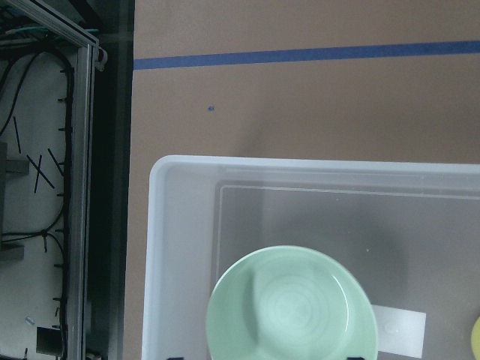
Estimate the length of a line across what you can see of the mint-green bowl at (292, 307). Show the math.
Real size ≈ 12.4 cm
Opposite edges: (208, 302), (370, 302)
Size in the image = 370 − 208 = 162 px
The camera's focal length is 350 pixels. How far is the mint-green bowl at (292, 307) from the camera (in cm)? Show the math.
Distance from the camera = focal length × real size ÷ size in the image = 350 × 12.4 ÷ 162 = 26.8 cm
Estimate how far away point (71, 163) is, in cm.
116.0
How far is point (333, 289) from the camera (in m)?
0.285
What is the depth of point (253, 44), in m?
0.307
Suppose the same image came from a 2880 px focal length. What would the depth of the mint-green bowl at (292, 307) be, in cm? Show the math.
Distance from the camera = focal length × real size ÷ size in the image = 2880 × 12.4 ÷ 162 = 220.4 cm
